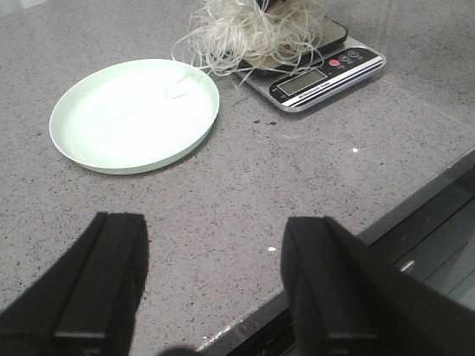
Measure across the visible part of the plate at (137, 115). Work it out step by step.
True span ≈ 17.8 cm
Edges: (51, 138), (218, 96)
Span in the image = √((218 - 51)² + (138 - 96)²) = 172 px
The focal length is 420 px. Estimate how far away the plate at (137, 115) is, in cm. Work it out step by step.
Depth = focal length · true span / span in the image = 420 · 17.8 / 172 = 43.5 cm
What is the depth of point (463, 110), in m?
0.434
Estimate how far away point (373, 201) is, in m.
0.362
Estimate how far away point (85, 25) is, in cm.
64.2
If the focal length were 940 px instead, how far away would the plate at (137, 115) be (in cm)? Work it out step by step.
Depth = focal length · true span / span in the image = 940 · 17.8 / 172 = 97.3 cm
